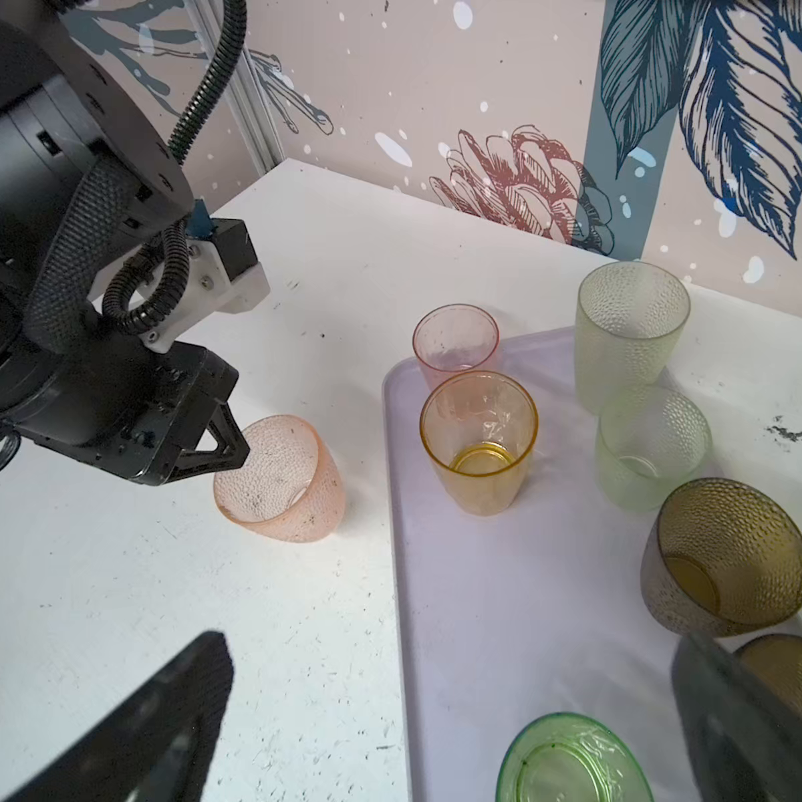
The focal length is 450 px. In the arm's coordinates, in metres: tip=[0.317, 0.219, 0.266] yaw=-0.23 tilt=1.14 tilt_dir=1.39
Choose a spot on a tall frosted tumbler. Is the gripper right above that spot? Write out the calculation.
Tall frosted tumbler: at (635, 302)
Going straight down, the gripper lands at: (491, 732)
Offset right in the picture ≈ 0.141 m
Offset up in the picture ≈ 0.273 m
Picture right, in the arm's axes = (cos(yaw), sin(yaw)) = (cos(-0.23), sin(-0.23)) = (0.974, -0.228)
Picture up, in the arm's axes = (-sin(yaw), cos(yaw)) = (0.228, 0.974)
Move = offset right × picture right + offset up × picture up = 0.141 × (0.974, -0.228) + 0.273 × (0.228, 0.974) = (0.200, 0.234) m
Target = tip + move = (0.317, 0.219) + (0.200, 0.234) = (0.517, 0.453) m
Distance to move = √(0.200² + 0.234²) = 0.308 m
Lined up (within 0.02 m)? 0.308 ≥ 0.02, so no
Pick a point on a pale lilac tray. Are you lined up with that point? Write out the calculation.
Pale lilac tray: at (532, 633)
Going straight down, the gripper lands at: (491, 732)
Offset right in the picture ≈ 0.033 m
Offset up in the picture ≈ 0.054 m
Picture right, in the arm's axes = (cos(yaw), sin(yaw)) = (cos(-0.23), sin(-0.23)) = (0.974, -0.228)
Picture up, in the arm's axes = (-sin(yaw), cos(yaw)) = (0.228, 0.974)
Move = offset right × picture right + offset up × picture up = 0.033 × (0.974, -0.228) + 0.054 × (0.228, 0.974) = (0.044, 0.045) m
Target = tip + move = (0.317, 0.219) + (0.044, 0.045) = (0.361, 0.264) m
Distance to move = √(0.044² + 0.045²) = 0.063 m
Lined up (within 0.02 m)? 0.063 ≥ 0.02, so no
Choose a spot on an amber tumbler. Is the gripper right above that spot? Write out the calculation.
Amber tumbler: at (724, 561)
Going straight down, the gripper lands at: (491, 732)
Offset right in the picture ≈ 0.166 m
Offset up in the picture ≈ 0.086 m
Picture right, in the arm's axes = (cos(yaw), sin(yaw)) = (cos(-0.23), sin(-0.23)) = (0.974, -0.228)
Picture up, in the arm's axes = (-sin(yaw), cos(yaw)) = (0.228, 0.974)
Move = offset right × picture right + offset up × picture up = 0.166 × (0.974, -0.228) + 0.086 × (0.228, 0.974) = (0.181, 0.046) m
Target = tip + move = (0.317, 0.219) + (0.181, 0.046) = (0.498, 0.265) m
Distance to move = √(0.181² + 0.046²) = 0.187 m
Lined up (within 0.02 m)? 0.187 ≥ 0.02, so no
